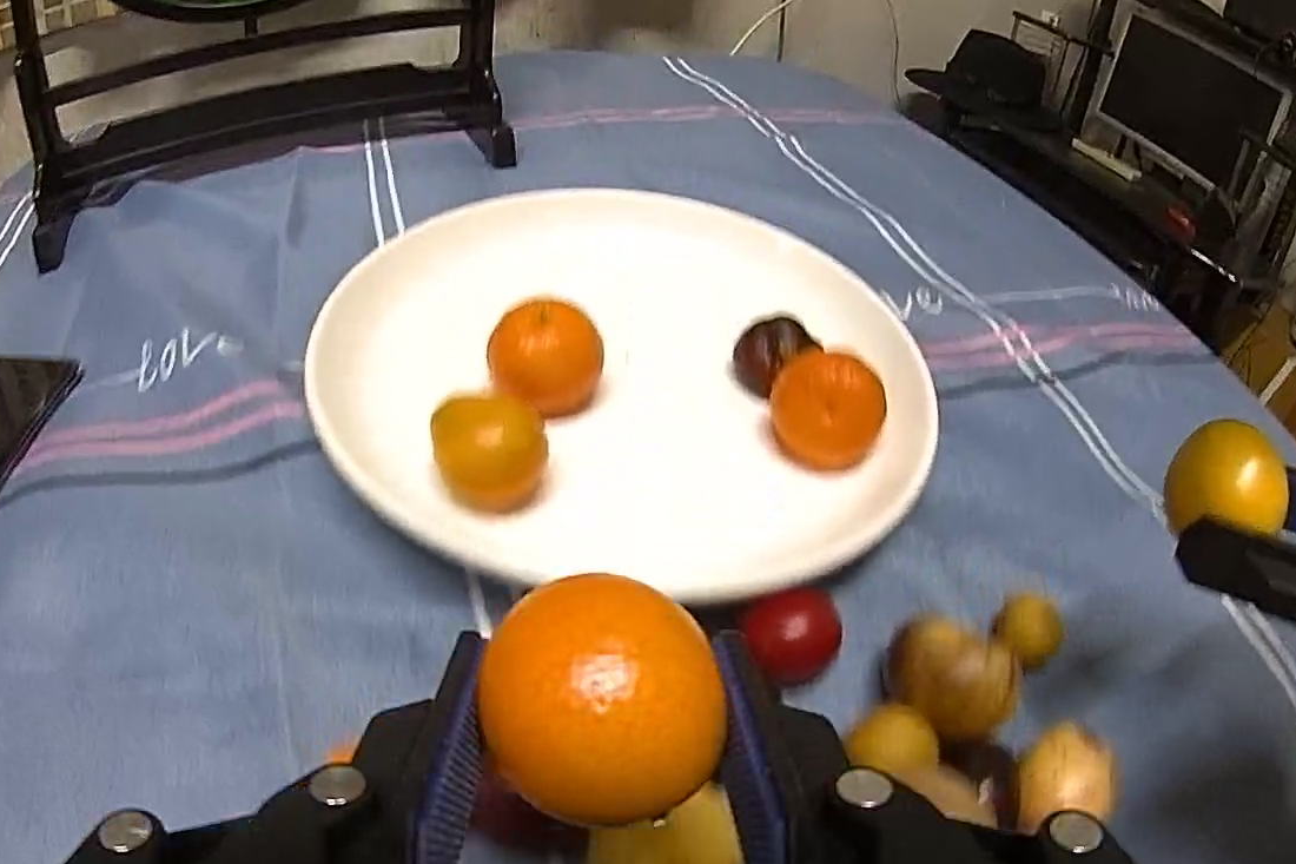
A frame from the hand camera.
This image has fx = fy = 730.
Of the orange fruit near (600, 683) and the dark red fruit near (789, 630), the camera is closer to the orange fruit.
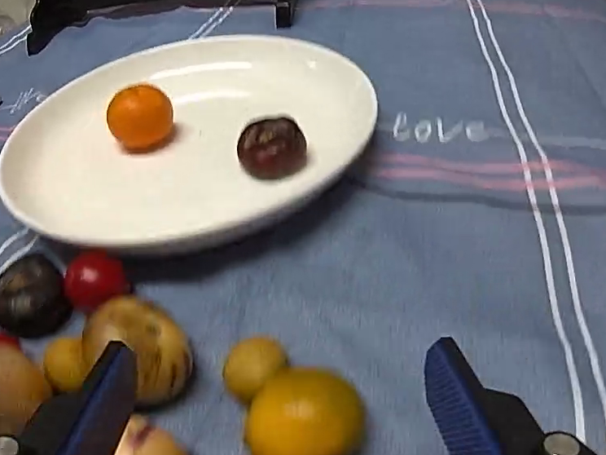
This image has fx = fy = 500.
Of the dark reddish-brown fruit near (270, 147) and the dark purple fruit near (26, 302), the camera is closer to the dark purple fruit.
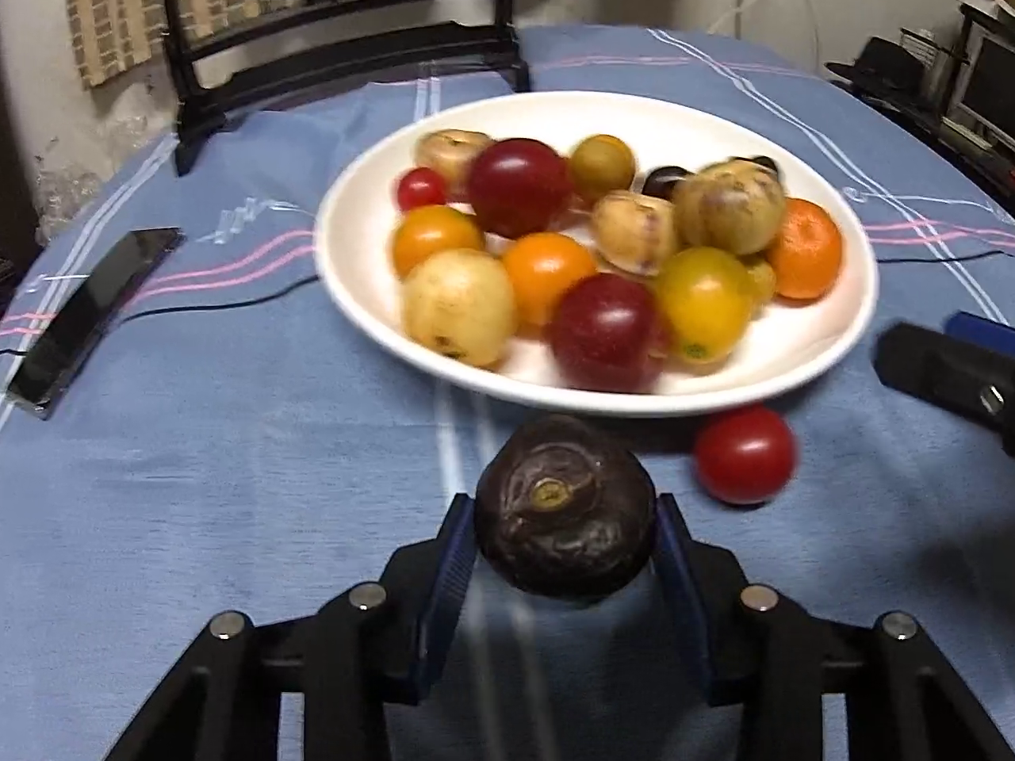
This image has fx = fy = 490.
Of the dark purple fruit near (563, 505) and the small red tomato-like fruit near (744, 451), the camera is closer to the dark purple fruit.
